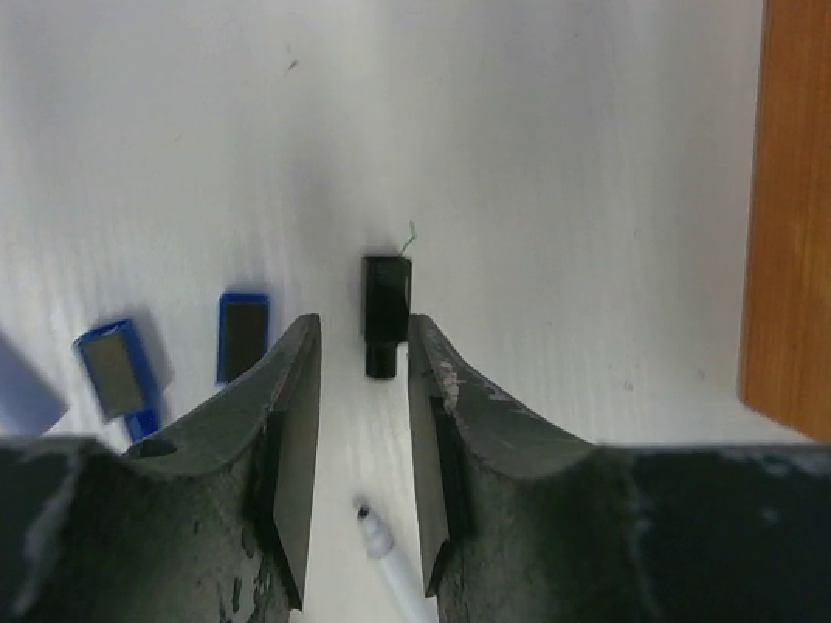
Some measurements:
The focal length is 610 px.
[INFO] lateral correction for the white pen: right by 0.3 in
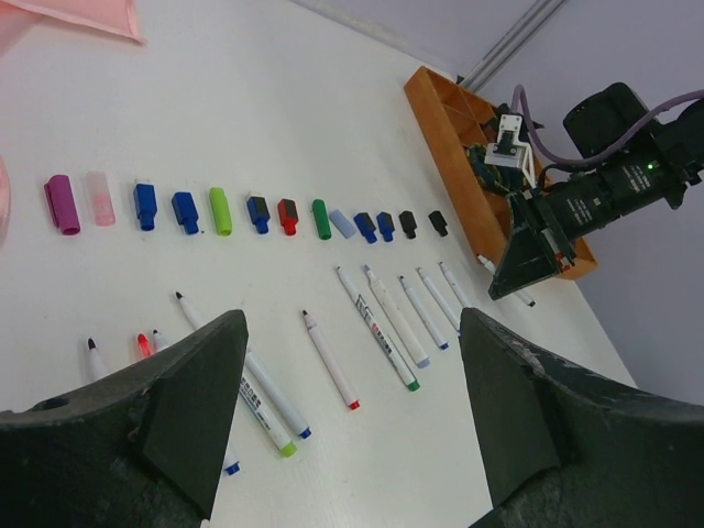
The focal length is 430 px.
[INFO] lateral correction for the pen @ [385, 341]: right by 1.1 in
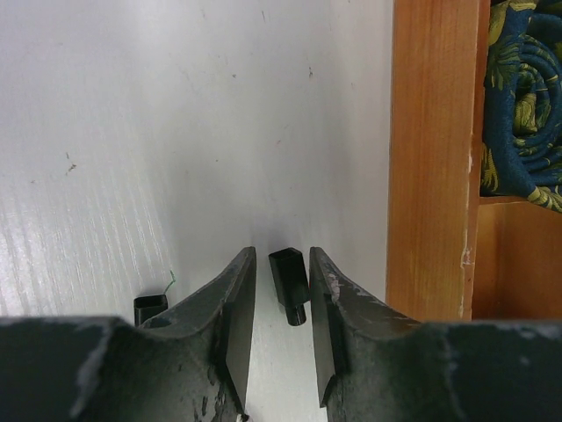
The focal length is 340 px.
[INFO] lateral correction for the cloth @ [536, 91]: right by 4.7 in
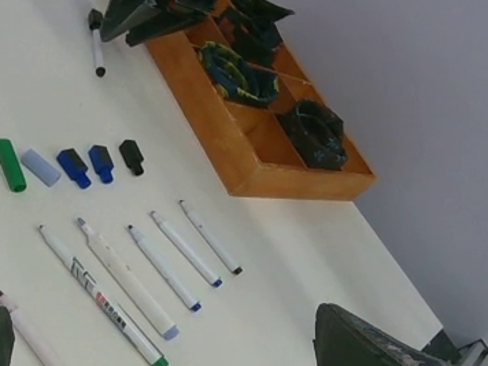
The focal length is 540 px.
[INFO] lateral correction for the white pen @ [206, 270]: right by 1.4 in
